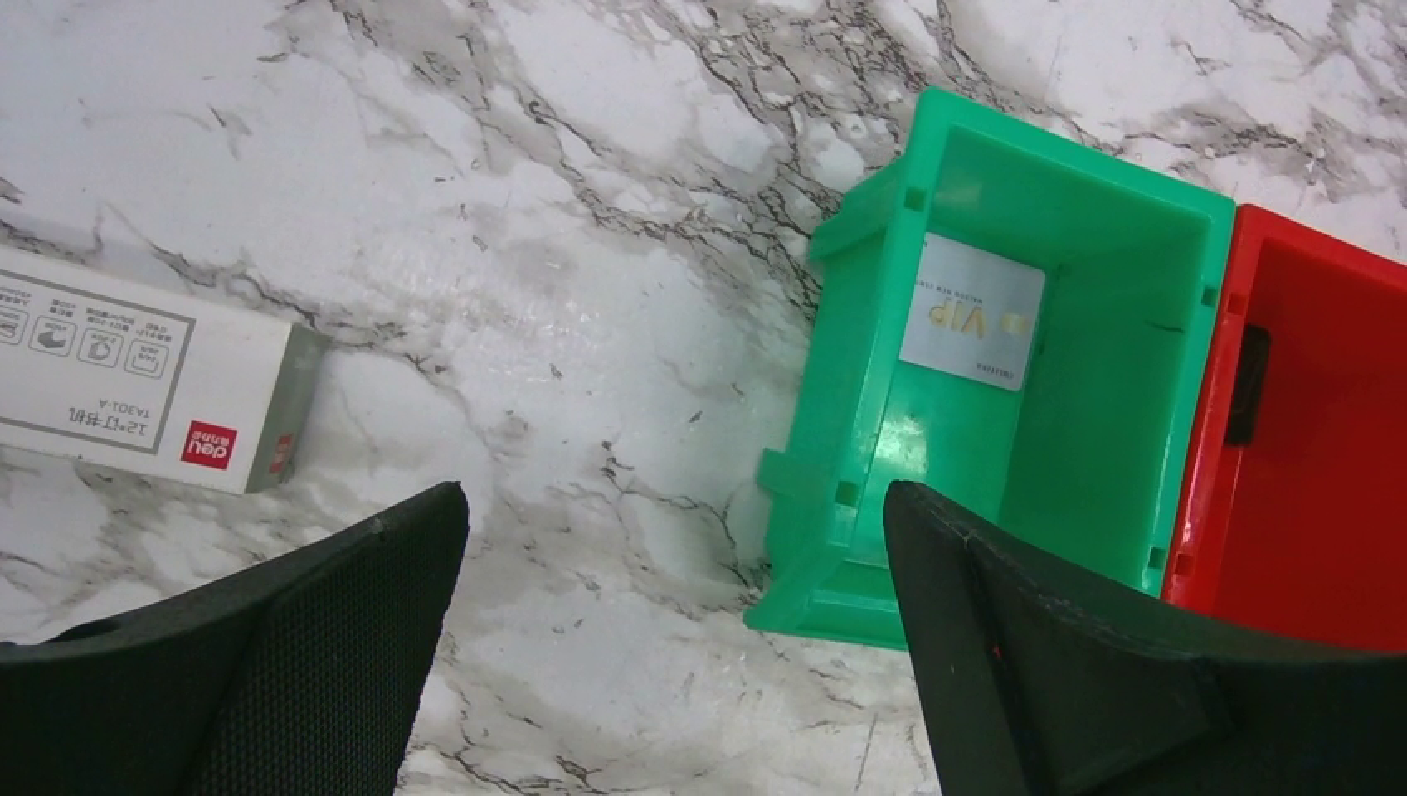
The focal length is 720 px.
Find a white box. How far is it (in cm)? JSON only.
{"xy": [141, 393], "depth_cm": 20.7}
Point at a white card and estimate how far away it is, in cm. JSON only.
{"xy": [974, 312], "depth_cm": 30.2}
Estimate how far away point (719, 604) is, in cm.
28.1
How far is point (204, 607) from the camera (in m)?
0.081
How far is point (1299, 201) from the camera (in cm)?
34.4
